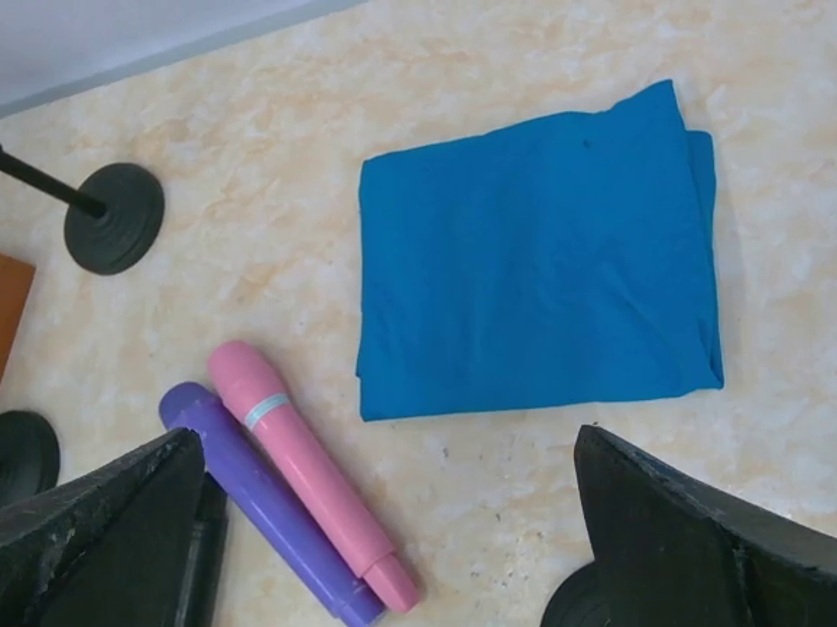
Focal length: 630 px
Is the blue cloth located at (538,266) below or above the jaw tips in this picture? above
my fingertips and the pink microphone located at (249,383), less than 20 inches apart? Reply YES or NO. YES
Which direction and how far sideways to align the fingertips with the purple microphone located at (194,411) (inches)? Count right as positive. -6.0
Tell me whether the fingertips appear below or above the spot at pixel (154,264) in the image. below
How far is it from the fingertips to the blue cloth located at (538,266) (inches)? 11.8
